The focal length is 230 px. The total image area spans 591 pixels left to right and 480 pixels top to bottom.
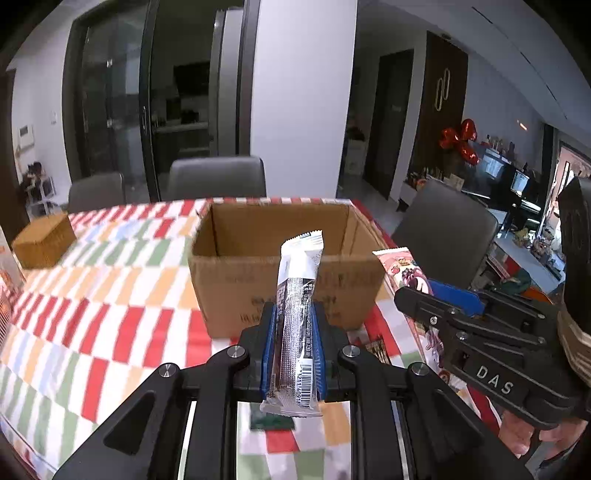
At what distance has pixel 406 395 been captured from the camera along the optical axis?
61 millimetres

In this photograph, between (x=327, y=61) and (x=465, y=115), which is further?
(x=465, y=115)

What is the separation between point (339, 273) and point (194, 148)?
348.2 centimetres

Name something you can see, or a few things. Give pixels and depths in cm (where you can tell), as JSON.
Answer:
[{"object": "cardboard box", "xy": [236, 277], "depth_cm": 23.4}, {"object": "glossy tablecloth", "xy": [111, 318], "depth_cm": 29.9}, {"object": "dark green packet", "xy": [272, 421], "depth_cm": 21.3}, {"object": "small brown woven-looking box", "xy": [44, 240]}, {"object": "slim snack bar", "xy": [297, 314], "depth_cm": 11.0}]

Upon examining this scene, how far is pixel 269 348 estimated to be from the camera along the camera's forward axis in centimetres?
8.2

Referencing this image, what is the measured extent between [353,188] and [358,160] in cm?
71.6

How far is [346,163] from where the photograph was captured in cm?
344.2

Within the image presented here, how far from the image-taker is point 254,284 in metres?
0.24

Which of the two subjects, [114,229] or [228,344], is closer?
[228,344]

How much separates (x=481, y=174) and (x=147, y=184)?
3601 mm

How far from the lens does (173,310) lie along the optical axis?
339mm

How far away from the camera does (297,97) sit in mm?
1144

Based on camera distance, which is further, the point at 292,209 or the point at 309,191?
the point at 309,191

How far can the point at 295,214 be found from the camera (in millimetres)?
361

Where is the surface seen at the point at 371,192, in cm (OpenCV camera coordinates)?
(111.4, -83.7, 302.2)

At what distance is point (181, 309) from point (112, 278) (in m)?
0.21

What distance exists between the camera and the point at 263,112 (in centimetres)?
118.1

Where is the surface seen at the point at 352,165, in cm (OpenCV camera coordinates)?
(98.4, -140.3, 345.7)
